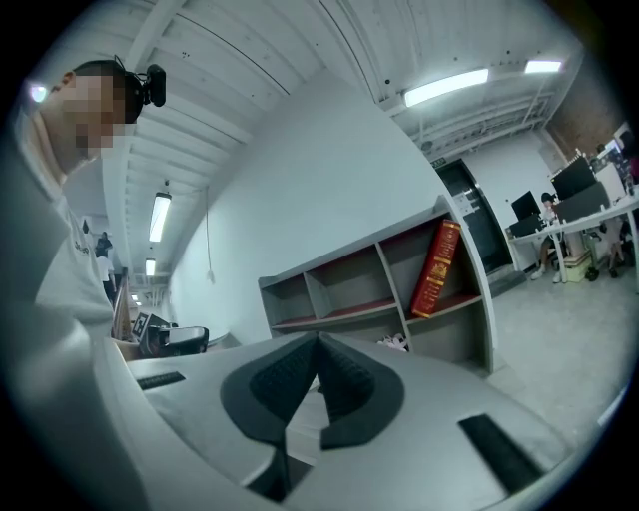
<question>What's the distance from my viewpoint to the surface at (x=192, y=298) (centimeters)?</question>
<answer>About 178.3 centimeters</answer>
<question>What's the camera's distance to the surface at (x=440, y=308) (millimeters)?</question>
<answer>About 380 millimeters</answer>
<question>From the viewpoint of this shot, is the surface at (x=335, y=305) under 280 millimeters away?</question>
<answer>Nope</answer>
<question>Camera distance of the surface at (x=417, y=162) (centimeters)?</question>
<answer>About 51.5 centimeters</answer>
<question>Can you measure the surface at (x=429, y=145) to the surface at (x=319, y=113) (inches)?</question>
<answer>About 74.7 inches</answer>
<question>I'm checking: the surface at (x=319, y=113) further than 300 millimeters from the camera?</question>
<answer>Yep</answer>
